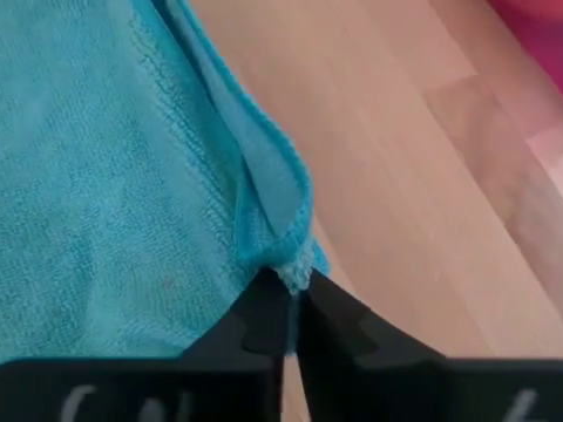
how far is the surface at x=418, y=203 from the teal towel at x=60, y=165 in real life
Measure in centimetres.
16.6 centimetres

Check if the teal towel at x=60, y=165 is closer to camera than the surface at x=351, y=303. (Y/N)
N

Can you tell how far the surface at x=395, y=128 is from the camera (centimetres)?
20.8 centimetres

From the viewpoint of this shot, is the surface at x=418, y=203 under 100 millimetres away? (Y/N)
N

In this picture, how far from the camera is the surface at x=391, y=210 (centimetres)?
19.1 centimetres

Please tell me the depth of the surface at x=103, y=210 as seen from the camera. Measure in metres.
0.148 metres

